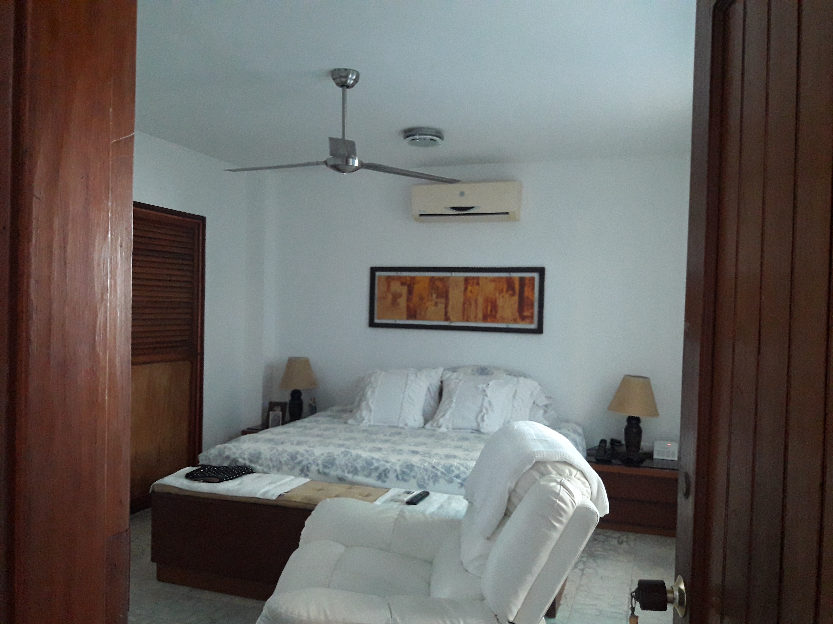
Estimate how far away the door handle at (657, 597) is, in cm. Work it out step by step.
Opposite edges: (630, 600), (686, 600)
True size: about 9.0 cm
Apparent size = 686 - 630 = 56 px
Focal length: about 670 px
Distance from the camera = focal length * true size / apparent size = 670 * 9.0 / 56 = 107.7 cm
